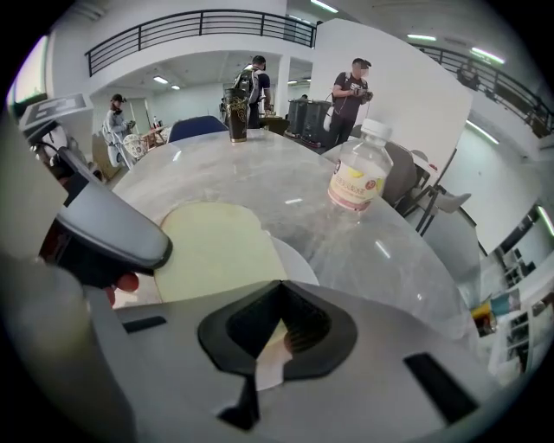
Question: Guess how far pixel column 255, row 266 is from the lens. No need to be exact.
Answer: 131 mm.

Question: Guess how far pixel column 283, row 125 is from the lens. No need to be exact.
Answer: 1698 mm.

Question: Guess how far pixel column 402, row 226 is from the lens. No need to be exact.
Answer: 206 mm.

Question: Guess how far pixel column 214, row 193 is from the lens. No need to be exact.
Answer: 223 mm.

